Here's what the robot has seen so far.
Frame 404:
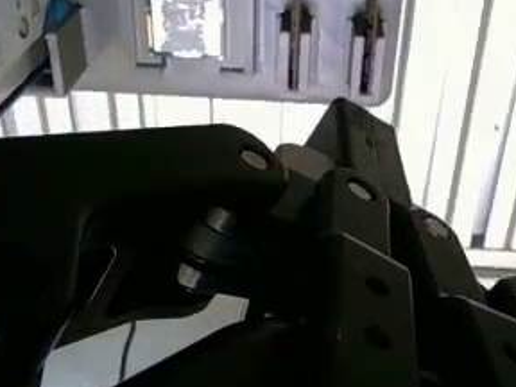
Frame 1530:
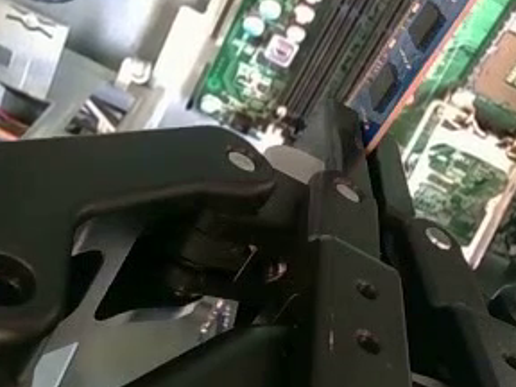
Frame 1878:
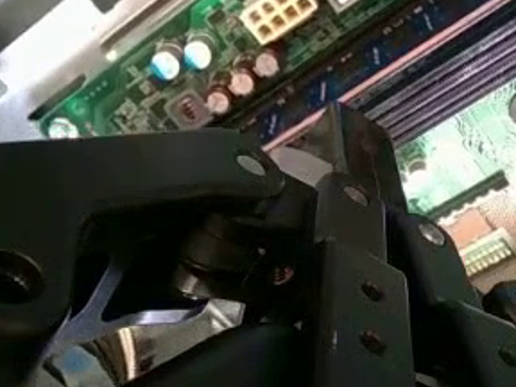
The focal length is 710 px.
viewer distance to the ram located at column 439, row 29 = 159 millimetres
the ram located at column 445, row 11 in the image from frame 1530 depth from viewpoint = 158 millimetres
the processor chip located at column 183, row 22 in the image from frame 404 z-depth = 346 millimetres
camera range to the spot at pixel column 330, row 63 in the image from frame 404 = 361 millimetres
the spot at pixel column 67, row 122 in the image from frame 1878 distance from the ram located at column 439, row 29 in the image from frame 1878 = 117 millimetres
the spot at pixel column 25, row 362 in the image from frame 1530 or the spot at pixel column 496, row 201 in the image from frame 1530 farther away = the spot at pixel column 496, row 201 in the image from frame 1530
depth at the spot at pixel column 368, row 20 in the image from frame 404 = 342 millimetres
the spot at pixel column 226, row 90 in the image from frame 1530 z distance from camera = 310 millimetres
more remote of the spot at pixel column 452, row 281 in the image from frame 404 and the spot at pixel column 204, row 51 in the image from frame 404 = the spot at pixel column 204, row 51 in the image from frame 404
